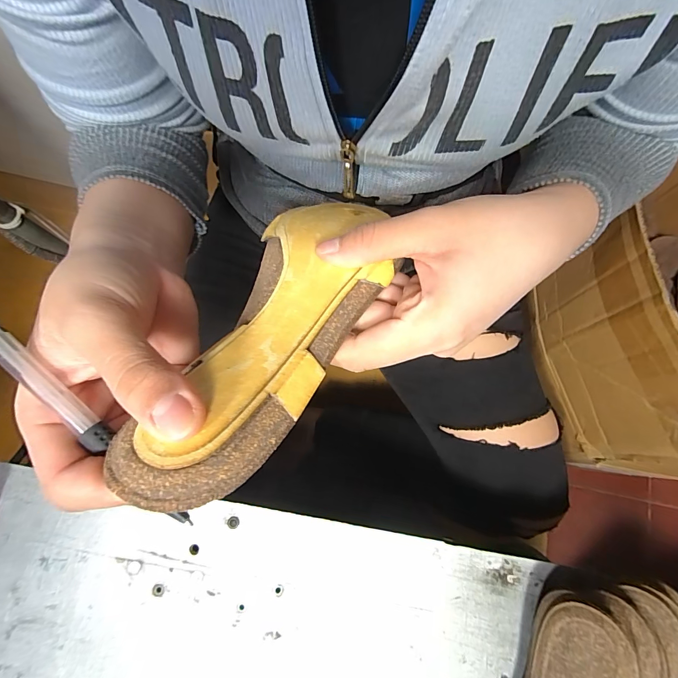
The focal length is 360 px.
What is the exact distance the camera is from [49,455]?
0.129 m

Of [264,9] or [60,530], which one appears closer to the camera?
[264,9]

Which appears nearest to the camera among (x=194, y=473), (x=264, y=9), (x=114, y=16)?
(x=194, y=473)

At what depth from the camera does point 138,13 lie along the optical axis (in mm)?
176

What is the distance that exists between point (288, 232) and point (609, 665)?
0.358 metres

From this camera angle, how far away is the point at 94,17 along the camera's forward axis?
0.664 feet

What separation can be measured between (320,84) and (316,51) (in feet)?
0.045

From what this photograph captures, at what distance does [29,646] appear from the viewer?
30.9 centimetres

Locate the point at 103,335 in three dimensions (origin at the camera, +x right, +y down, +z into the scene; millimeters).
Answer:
(-81, -1, 126)

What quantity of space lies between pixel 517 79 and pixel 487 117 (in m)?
0.019

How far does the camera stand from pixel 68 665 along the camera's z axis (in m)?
0.304

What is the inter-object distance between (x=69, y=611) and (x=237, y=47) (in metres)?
0.442

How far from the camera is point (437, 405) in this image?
1.462 ft

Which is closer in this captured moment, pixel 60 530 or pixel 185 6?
pixel 185 6

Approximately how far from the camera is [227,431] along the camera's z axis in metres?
0.127

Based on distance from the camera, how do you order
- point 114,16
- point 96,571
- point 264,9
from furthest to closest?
point 96,571
point 114,16
point 264,9

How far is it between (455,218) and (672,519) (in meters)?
0.947

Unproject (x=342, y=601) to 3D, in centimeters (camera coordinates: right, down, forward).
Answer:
(0.3, 23.3, 31.5)

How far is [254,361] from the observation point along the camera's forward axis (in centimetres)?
15.3

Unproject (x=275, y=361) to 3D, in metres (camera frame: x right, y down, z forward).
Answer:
(-0.026, 0.010, 0.153)

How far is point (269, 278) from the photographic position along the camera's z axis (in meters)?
0.199

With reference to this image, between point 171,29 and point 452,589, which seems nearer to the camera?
point 171,29

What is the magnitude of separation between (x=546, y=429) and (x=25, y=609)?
54.7 cm
